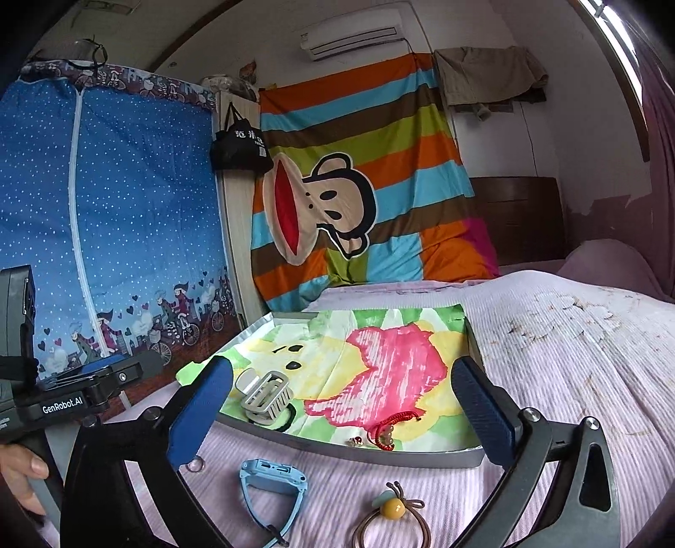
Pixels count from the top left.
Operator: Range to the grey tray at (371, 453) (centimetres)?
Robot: 18 cm
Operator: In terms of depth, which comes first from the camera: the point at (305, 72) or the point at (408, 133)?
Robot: the point at (408, 133)
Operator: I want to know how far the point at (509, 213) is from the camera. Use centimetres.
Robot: 126 cm
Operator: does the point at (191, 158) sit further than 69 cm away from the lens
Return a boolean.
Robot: true
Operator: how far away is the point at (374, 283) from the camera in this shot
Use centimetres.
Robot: 119 cm
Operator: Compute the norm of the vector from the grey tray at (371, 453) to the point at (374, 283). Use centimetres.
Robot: 103 cm
